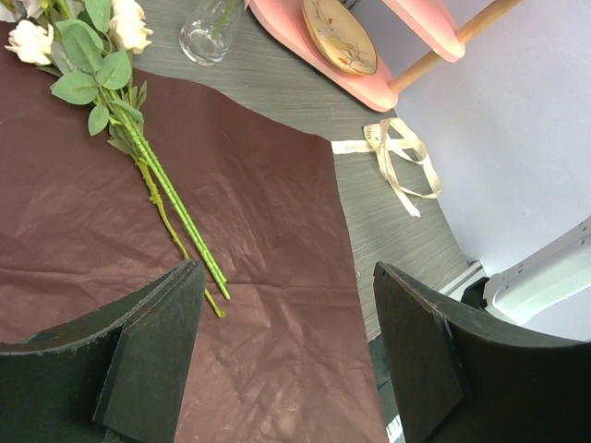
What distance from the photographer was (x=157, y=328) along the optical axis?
0.320ft

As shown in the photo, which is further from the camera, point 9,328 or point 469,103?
point 469,103

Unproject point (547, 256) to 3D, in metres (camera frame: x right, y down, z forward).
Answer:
(0.313, 0.041, 0.448)

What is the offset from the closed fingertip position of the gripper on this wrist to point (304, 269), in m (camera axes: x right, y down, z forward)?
(0.014, 0.045, 0.355)

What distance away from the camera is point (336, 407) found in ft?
1.49

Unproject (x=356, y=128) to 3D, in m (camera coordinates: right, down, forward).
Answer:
(0.120, -0.188, 0.719)

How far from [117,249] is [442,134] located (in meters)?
0.73

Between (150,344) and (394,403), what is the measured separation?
51.5 cm

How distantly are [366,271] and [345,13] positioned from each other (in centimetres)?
55.1

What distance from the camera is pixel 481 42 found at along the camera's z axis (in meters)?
0.73

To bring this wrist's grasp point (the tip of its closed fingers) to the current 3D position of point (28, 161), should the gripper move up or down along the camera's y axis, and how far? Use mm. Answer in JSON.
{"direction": "up", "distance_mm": 78}

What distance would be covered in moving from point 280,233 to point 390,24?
63.6cm

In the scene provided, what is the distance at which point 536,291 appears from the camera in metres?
0.46

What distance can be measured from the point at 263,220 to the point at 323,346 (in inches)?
7.31

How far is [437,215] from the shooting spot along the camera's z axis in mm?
799

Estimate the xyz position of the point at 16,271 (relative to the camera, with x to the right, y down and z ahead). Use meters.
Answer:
(-0.239, 0.041, 0.306)

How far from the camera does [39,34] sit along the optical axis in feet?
1.17

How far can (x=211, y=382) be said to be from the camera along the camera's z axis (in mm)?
374

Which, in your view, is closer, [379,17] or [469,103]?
[469,103]

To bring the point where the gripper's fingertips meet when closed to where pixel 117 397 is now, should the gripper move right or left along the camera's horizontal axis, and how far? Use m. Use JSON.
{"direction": "left", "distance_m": 0.035}

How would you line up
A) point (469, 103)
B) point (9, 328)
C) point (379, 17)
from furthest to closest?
point (379, 17) > point (469, 103) > point (9, 328)

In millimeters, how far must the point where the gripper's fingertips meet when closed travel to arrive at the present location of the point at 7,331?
277

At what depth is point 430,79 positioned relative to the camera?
81.5cm

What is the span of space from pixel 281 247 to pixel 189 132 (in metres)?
0.19

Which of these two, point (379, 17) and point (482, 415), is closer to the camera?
point (482, 415)

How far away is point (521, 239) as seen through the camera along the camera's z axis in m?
0.76

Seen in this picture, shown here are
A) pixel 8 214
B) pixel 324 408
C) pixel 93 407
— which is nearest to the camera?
pixel 93 407
